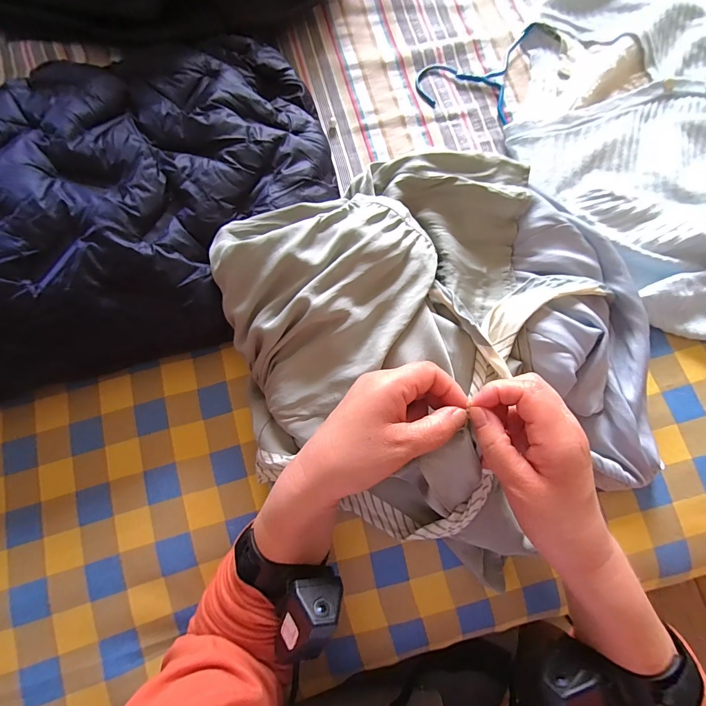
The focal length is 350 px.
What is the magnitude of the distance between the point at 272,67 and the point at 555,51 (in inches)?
13.40

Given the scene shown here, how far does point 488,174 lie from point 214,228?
0.269m

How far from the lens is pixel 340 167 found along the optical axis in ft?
1.330

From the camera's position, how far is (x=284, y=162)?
0.338 m

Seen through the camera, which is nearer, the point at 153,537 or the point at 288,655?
the point at 288,655

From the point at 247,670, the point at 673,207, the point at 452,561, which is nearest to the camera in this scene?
the point at 247,670

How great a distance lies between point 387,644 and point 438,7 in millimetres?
723

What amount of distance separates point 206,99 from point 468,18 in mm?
369

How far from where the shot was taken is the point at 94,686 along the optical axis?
1.007ft

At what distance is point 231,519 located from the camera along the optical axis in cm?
33.7

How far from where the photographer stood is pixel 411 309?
1.006ft

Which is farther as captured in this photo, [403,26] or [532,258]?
[403,26]

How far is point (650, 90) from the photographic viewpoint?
1.316ft

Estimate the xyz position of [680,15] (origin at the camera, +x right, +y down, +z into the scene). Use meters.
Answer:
(0.382, -0.394, 0.414)

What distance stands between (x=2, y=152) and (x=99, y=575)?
14.54 inches

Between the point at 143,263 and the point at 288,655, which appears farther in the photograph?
the point at 143,263

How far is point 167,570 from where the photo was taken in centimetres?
31.5

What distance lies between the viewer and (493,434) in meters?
0.226

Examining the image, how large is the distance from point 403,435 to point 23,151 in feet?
1.264

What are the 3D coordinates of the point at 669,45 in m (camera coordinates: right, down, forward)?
(0.366, -0.356, 0.411)

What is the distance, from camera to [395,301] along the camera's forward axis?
316 millimetres

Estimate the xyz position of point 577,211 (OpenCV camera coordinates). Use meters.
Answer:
(0.227, -0.143, 0.358)

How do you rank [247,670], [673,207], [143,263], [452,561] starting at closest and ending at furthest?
1. [247,670]
2. [143,263]
3. [452,561]
4. [673,207]
